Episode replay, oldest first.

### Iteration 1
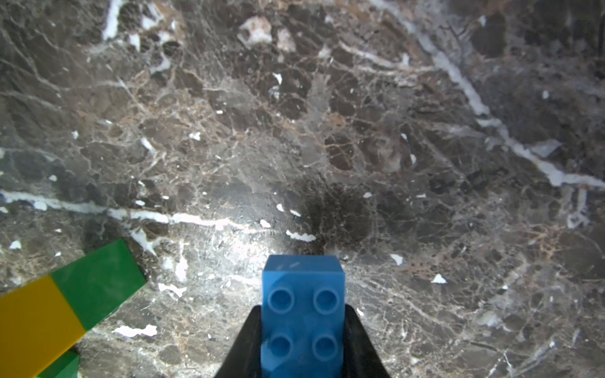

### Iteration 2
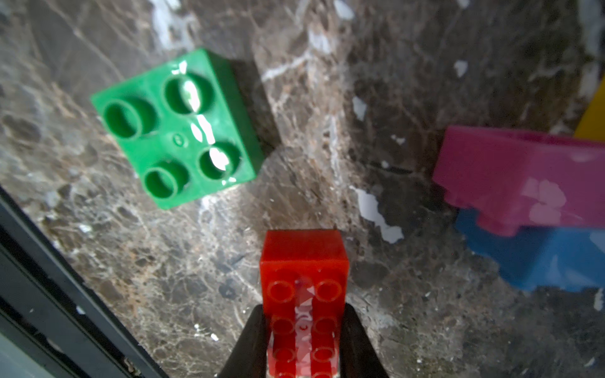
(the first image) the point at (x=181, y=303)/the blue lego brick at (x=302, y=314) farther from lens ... the point at (x=181, y=303)
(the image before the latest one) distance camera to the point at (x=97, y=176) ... 12.6 cm
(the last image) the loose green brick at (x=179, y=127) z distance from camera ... 5.4 cm
